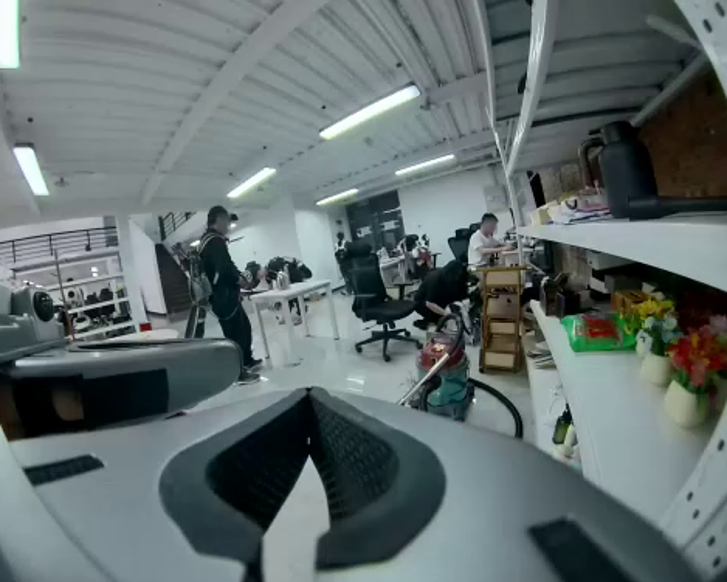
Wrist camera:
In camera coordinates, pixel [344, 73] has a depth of 1.83 m.
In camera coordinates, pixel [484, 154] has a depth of 4.46 m.
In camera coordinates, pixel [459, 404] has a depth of 1.34 m.
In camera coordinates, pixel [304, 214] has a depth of 4.62 m.
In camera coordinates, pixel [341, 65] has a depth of 1.71 m.
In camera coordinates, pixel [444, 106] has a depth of 2.84 m.
